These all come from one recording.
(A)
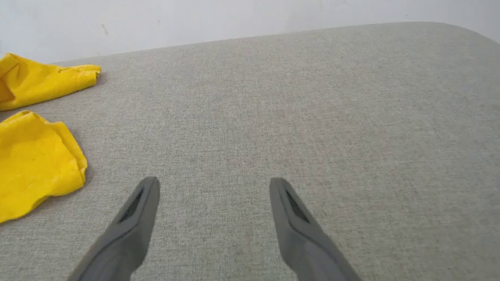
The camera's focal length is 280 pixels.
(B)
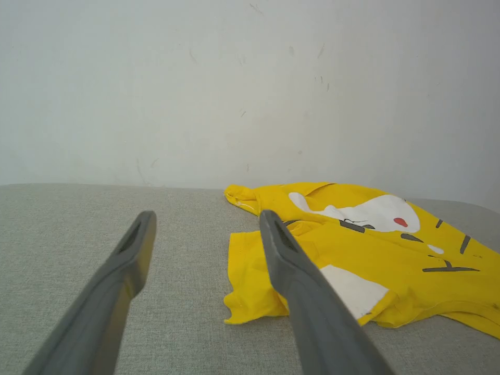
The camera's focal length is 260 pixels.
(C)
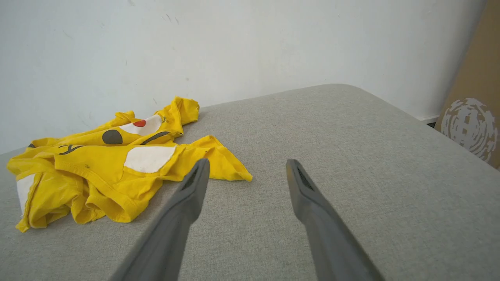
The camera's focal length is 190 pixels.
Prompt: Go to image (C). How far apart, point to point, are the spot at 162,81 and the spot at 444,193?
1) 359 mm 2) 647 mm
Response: 2)

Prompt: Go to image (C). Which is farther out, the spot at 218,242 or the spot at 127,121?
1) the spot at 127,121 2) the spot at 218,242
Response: 1)

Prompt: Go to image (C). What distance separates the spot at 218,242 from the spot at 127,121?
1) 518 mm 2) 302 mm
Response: 2)

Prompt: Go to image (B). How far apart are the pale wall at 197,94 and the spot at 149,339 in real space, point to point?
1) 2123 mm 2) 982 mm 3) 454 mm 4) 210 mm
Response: 3)

